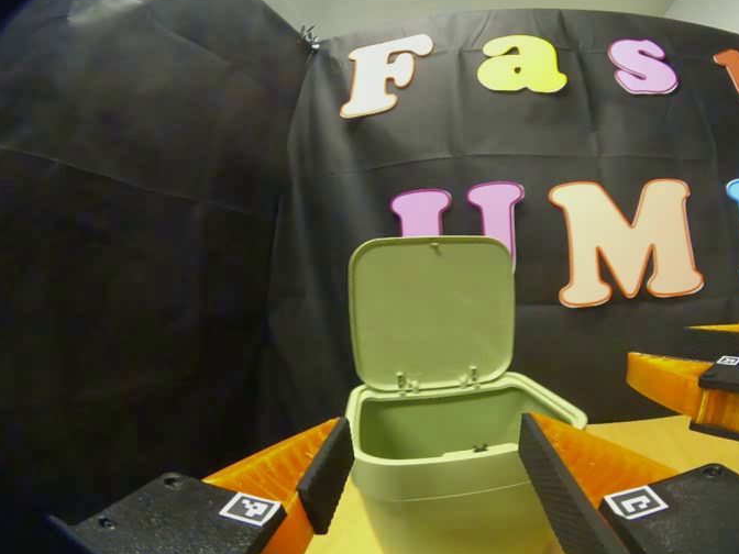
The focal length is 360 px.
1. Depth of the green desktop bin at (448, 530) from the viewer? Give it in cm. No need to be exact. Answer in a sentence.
From the viewpoint of this photo, the green desktop bin at (448, 530) is 25 centimetres away.
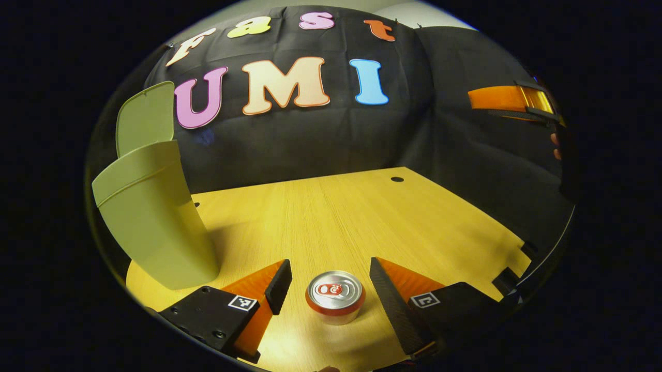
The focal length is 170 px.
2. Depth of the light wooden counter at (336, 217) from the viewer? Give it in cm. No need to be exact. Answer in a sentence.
From the viewpoint of this photo, the light wooden counter at (336, 217) is 40 centimetres away.
